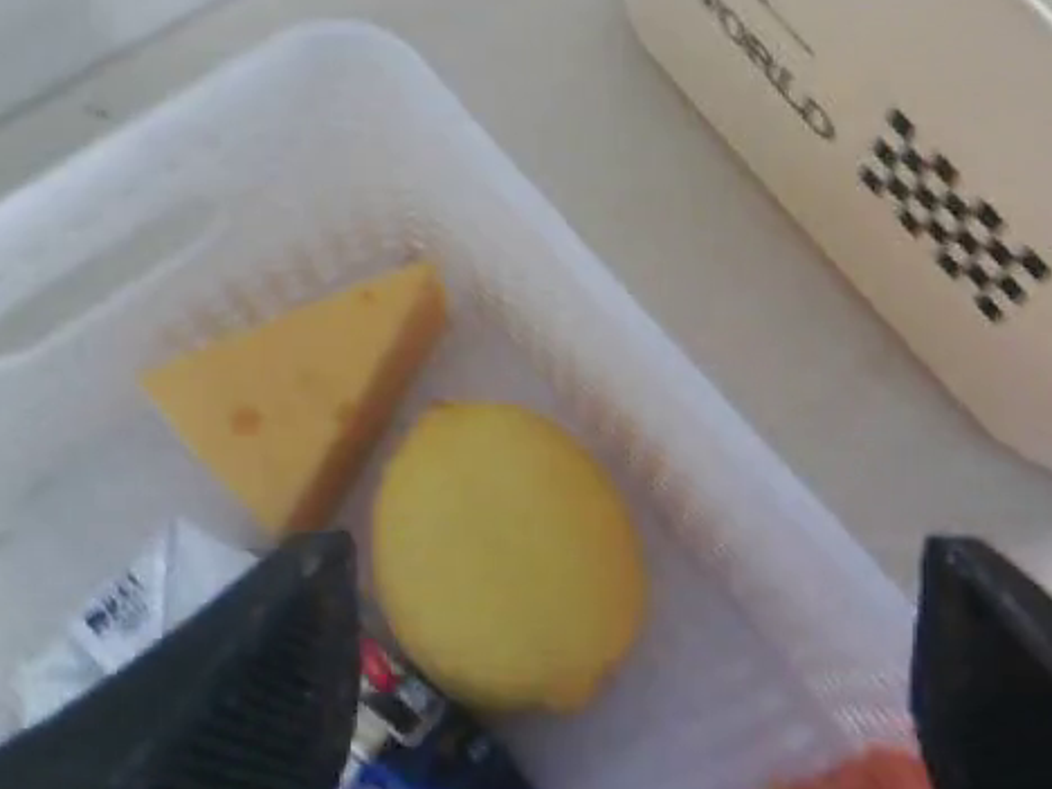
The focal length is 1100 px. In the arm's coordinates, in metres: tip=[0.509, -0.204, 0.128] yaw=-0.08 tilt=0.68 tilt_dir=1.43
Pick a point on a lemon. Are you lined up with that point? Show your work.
Lemon: pixel (509, 551)
Going straight down, the gripper lands at: (613, 643)
Offset right in the picture ≈ -0.020 m
Offset up in the picture ≈ 0.017 m
Picture right, in the arm's axes = (cos(yaw), sin(yaw)) = (cos(-0.08), sin(-0.08)) = (0.997, -0.080)
Picture up, in the arm's axes = (-sin(yaw), cos(yaw)) = (0.080, 0.997)
Move = offset right × picture right + offset up × picture up = -0.020 × (0.997, -0.080) + 0.017 × (0.080, 0.997) = (-0.019, 0.019) m
New position = tip + move = (0.509, -0.204) + (-0.019, 0.019) = (0.490, -0.185) m
Distance to move = √((-0.019)² + 0.019²) = 0.027 m
Lined up (within 0.02 m)? 0.027 ≥ 0.02, so no
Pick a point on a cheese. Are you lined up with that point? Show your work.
Cheese: pixel (288, 403)
Going straight down, the gripper lands at: (613, 643)
Offset right in the picture ≈ -0.071 m
Offset up in the picture ≈ 0.050 m
Picture right, in the arm's axes = (cos(yaw), sin(yaw)) = (cos(-0.08), sin(-0.08)) = (0.997, -0.080)
Picture up, in the arm's axes = (-sin(yaw), cos(yaw)) = (0.080, 0.997)
Move = offset right × picture right + offset up × picture up = -0.071 × (0.997, -0.080) + 0.050 × (0.080, 0.997) = (-0.067, 0.056) m
New position = tip + move = (0.509, -0.204) + (-0.067, 0.056) = (0.442, -0.148) m
Distance to move = √((-0.067)² + 0.056²) = 0.087 m
Lined up (within 0.02 m)? 0.087 ≥ 0.02, so no
